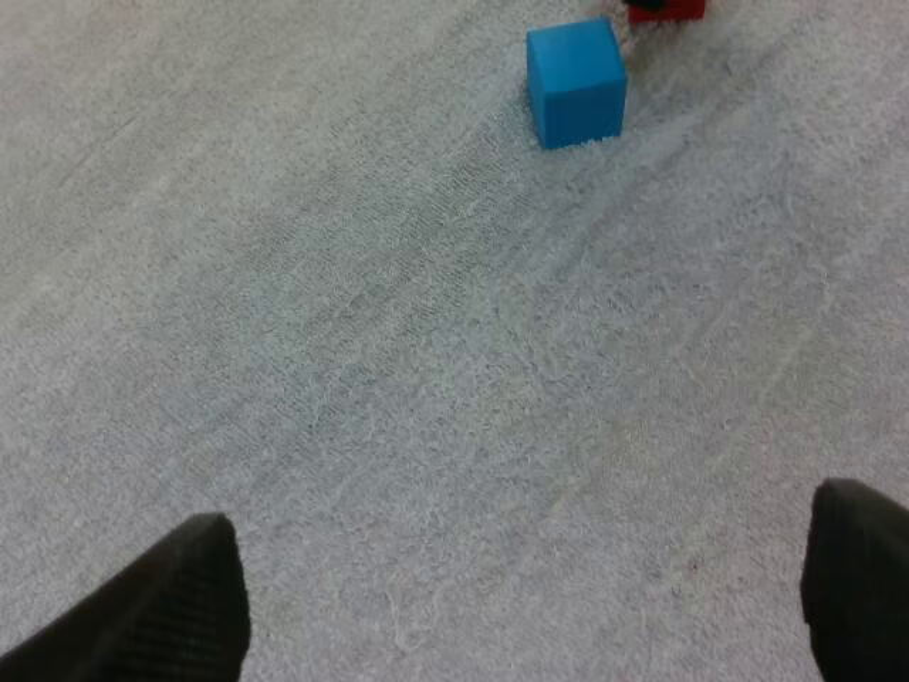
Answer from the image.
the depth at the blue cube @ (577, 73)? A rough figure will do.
That's 39 cm.
